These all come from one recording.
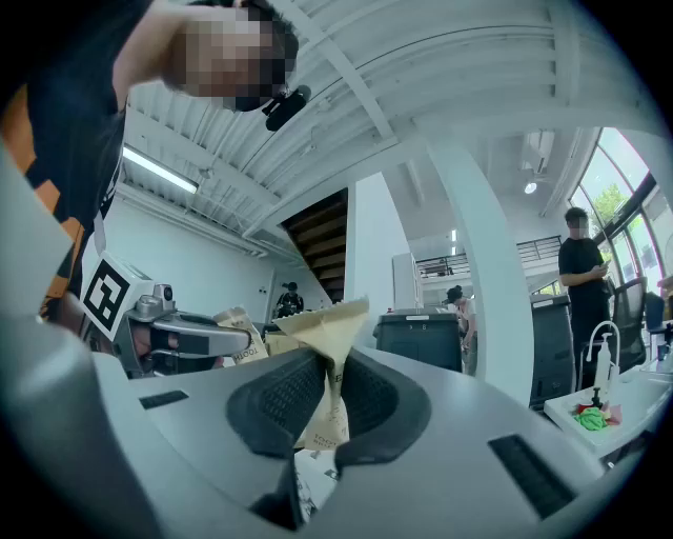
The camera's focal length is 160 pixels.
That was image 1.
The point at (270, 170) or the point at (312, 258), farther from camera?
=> The point at (312, 258) lies farther out.
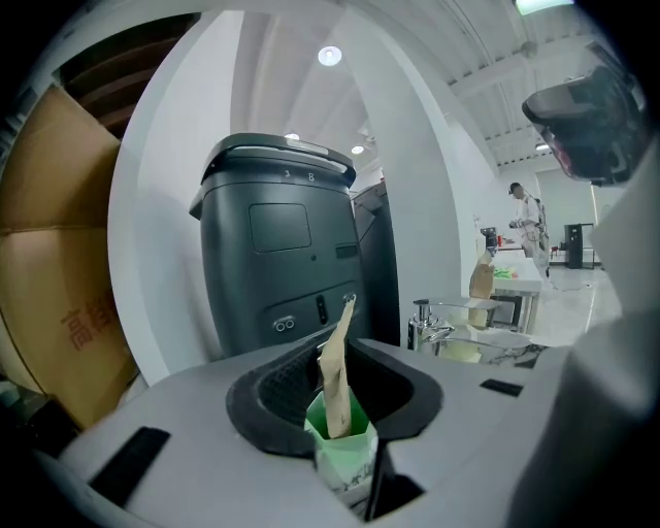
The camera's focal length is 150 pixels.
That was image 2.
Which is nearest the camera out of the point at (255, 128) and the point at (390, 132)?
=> Closer: the point at (390, 132)
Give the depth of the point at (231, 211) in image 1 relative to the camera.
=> Roughly 2.28 m from the viewpoint.
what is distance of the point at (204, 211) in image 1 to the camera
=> I'd estimate 2.30 m.
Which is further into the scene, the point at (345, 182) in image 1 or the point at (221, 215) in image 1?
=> I think the point at (221, 215) in image 1.
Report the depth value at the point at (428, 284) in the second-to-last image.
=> That's 4.57 m.
